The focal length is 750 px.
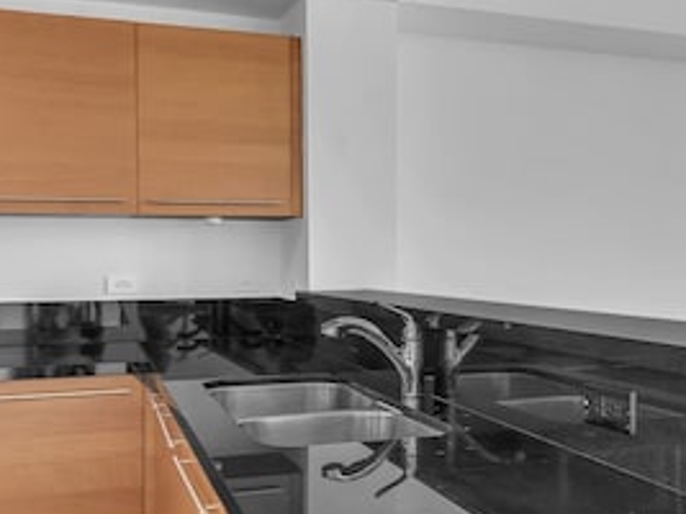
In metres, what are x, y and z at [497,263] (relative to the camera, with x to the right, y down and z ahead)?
(0.68, 0.02, 3.44)

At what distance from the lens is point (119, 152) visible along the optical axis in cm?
264

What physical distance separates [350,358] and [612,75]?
86.7 inches

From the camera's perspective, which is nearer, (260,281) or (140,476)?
(140,476)

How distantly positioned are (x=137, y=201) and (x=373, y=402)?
51.1 inches

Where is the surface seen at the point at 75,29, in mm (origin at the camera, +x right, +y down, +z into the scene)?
(-949, -805, 2579)

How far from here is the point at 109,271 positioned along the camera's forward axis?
2923 mm

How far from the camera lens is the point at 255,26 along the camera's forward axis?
313 centimetres

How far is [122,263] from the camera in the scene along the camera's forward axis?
2938mm

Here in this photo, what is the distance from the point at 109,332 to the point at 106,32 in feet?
3.71

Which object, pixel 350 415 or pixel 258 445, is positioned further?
pixel 350 415

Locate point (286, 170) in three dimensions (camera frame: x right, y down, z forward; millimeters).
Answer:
(-225, -335, 2877)

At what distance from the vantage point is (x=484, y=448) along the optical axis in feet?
4.48

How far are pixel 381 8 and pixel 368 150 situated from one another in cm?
55

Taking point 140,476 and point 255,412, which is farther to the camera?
point 140,476

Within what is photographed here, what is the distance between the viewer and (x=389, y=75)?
294 cm

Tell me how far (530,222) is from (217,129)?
1.55 meters

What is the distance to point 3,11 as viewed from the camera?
2500 mm

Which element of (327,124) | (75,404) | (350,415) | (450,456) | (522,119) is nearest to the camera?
(450,456)

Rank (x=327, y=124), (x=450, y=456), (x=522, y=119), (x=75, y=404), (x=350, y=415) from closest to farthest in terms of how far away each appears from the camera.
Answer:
(x=450, y=456) < (x=350, y=415) < (x=75, y=404) < (x=327, y=124) < (x=522, y=119)

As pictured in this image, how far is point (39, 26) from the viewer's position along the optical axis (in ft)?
8.32

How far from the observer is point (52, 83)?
2.56 metres

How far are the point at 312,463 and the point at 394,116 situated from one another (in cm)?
194
